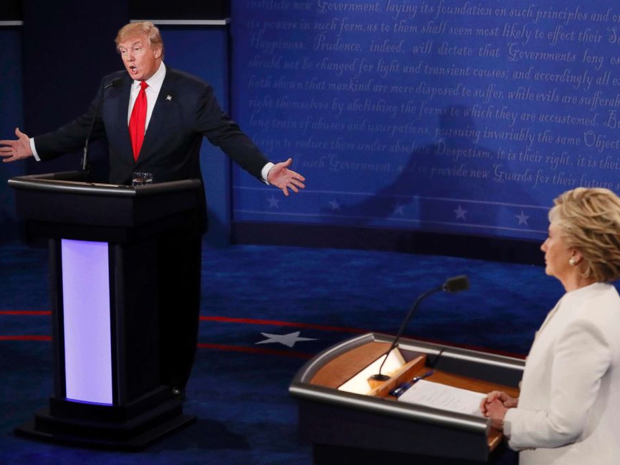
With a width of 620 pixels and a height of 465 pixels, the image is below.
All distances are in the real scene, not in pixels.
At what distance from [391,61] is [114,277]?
28.3ft

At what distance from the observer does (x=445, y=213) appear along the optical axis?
55.1 feet

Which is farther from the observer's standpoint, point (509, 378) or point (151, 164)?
point (151, 164)

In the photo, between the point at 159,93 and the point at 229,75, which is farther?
the point at 229,75

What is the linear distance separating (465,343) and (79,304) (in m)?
3.88

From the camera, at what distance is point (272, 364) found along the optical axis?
36.2 feet

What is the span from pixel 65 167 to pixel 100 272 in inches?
348

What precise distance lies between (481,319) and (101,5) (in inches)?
202

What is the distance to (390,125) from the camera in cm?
1688

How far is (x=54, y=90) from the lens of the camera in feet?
55.0

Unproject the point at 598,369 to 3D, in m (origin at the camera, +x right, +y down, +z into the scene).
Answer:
(0.62, 0.29, 4.35)

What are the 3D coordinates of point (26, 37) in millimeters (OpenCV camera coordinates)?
(-2324, -1596, 16671)

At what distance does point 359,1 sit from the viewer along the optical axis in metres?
16.7

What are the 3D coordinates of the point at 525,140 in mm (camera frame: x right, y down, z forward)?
(1697, -727, 16016)

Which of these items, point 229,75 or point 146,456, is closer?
point 146,456

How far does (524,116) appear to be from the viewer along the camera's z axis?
16.0 m

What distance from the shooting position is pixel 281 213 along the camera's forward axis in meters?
17.6

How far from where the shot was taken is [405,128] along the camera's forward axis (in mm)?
16797

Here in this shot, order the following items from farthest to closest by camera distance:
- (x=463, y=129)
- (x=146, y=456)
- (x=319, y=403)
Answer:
1. (x=463, y=129)
2. (x=146, y=456)
3. (x=319, y=403)

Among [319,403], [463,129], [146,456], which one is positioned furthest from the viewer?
[463,129]

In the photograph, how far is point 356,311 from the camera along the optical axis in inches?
522

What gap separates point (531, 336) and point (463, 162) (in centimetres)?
441

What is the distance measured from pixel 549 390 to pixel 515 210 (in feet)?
38.7
